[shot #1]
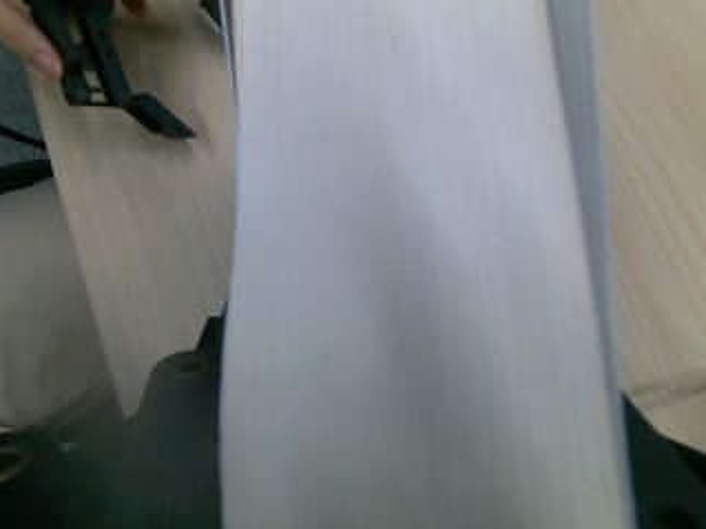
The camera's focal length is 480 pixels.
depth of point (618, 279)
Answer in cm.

About 31.5 cm.

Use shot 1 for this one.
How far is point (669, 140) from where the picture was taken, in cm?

34.0 cm.

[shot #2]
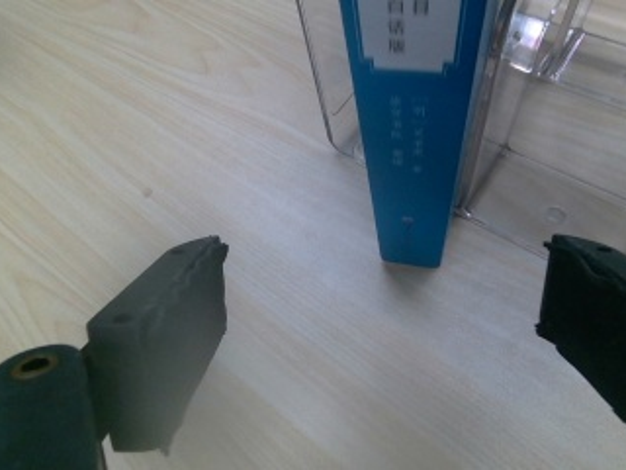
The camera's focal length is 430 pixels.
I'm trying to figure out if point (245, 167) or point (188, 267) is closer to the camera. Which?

Point (188, 267) is closer.

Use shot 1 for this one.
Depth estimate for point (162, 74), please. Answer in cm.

Roughly 31.4 cm.

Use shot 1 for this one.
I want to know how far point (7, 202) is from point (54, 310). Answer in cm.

About 9.4 cm apart.

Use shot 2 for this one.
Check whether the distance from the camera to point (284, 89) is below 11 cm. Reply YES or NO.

NO

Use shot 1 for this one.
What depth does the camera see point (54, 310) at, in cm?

Roughly 33.4 cm.

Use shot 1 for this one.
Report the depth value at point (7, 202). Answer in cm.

I'd say 34.4 cm.

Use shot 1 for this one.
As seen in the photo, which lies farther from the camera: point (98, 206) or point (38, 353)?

Point (38, 353) lies farther out.

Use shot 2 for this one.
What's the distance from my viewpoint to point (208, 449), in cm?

Estimated at 18.8 cm.

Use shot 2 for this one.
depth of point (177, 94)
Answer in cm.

It's 28.2 cm away.

